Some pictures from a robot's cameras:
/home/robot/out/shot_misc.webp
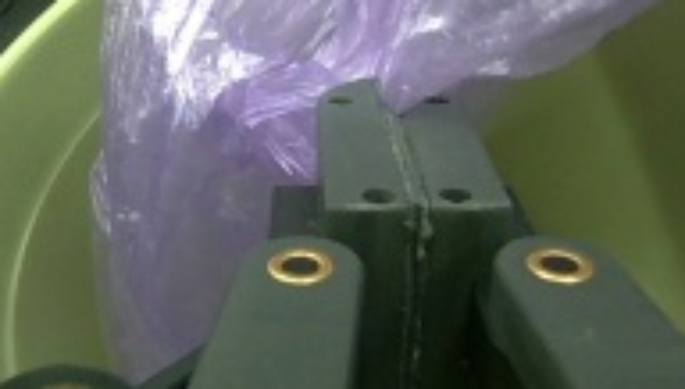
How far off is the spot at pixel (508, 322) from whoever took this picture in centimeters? 7.2 cm
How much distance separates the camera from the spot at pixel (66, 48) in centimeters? 21.1 cm
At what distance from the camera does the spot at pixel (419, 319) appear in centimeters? 8.7 cm
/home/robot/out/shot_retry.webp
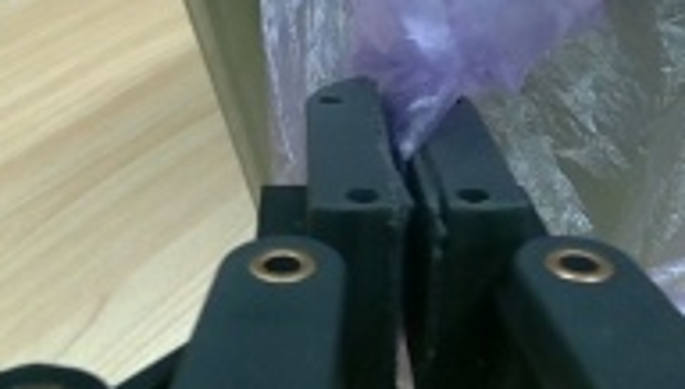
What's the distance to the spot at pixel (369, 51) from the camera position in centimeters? 10.1 cm
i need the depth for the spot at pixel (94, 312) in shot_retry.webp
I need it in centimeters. 30.6 cm
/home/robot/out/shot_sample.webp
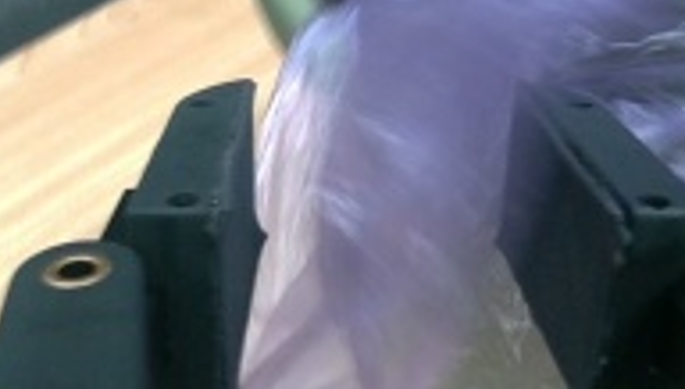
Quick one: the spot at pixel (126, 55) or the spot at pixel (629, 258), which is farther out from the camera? the spot at pixel (126, 55)
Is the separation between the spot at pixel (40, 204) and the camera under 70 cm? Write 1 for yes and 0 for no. 1
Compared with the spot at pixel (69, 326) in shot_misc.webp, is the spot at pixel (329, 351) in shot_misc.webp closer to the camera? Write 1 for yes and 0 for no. 1
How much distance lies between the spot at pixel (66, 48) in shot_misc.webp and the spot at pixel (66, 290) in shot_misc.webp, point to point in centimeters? 6.7 cm
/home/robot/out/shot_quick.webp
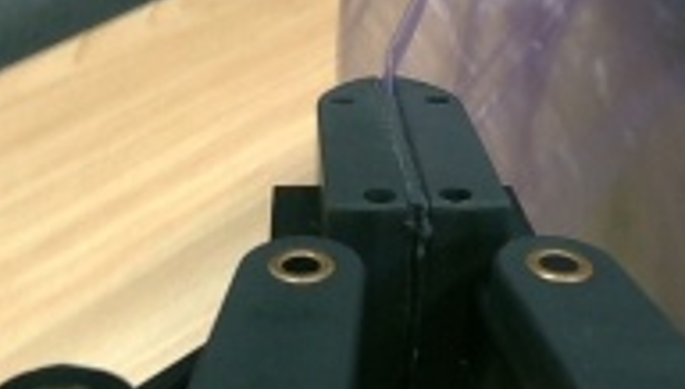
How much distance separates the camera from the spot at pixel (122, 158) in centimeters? 31.9 cm
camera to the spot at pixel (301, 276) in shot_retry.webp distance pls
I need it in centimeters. 7.1 cm
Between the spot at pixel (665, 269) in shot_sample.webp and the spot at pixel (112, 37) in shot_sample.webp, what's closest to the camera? the spot at pixel (665, 269) in shot_sample.webp
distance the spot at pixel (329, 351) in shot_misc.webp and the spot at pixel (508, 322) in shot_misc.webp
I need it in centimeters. 1.8 cm
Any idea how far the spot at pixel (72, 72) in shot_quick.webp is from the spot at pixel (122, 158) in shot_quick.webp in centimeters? 6.4 cm
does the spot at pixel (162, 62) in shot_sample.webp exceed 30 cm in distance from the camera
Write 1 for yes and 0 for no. 1
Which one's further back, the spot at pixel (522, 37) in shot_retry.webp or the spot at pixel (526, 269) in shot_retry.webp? the spot at pixel (522, 37) in shot_retry.webp
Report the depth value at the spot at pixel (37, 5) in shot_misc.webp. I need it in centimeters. 202.4 cm
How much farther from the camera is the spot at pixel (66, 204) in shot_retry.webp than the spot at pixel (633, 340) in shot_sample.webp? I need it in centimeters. 26.3 cm
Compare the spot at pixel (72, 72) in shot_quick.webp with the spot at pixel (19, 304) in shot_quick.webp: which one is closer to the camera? the spot at pixel (19, 304) in shot_quick.webp
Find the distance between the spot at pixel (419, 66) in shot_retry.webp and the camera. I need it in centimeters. 9.9 cm
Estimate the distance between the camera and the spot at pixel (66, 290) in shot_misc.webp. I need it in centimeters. 20.2 cm
